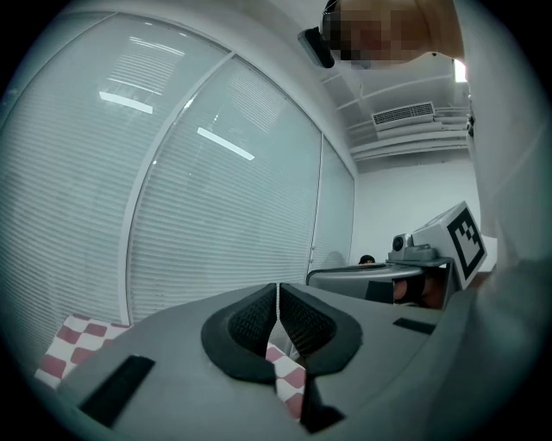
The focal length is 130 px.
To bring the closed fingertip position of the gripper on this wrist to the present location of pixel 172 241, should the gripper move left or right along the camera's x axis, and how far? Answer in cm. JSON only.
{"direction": "left", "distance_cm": 40.8}

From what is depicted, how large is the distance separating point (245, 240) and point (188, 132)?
0.571 meters

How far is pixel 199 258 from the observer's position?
1.588 feet

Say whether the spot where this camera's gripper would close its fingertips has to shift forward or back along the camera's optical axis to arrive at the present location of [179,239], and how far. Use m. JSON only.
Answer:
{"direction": "forward", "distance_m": 0.327}

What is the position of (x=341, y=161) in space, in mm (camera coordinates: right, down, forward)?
(859, -770, 1521)

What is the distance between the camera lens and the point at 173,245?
42.0cm

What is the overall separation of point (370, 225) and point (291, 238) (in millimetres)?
1400

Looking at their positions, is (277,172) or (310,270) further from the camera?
(310,270)

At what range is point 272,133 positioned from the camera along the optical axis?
763 millimetres

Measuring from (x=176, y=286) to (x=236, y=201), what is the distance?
0.454 metres

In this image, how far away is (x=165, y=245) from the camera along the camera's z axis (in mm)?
399

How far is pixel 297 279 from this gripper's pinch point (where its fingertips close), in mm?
885

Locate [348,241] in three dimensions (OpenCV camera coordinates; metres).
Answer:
(0.913, 0.279, 1.530)

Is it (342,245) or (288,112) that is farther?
(342,245)

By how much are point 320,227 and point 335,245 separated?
0.380 m

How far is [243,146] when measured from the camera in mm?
628

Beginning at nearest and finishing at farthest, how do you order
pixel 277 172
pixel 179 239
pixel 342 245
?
pixel 179 239 → pixel 277 172 → pixel 342 245

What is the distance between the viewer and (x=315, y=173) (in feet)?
3.518

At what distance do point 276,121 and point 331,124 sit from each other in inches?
42.41

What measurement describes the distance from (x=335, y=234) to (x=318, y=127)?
1148 mm

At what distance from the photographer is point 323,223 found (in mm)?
1111

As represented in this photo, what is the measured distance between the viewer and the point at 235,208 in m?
0.598

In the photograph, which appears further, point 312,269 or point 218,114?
point 312,269

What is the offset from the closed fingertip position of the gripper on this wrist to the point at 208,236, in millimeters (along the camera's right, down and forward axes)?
(-298, 17, 404)

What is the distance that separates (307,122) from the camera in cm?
105.4

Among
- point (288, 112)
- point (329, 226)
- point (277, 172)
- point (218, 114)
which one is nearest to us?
point (218, 114)

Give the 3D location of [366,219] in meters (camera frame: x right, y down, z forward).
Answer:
(1.271, -0.009, 1.636)
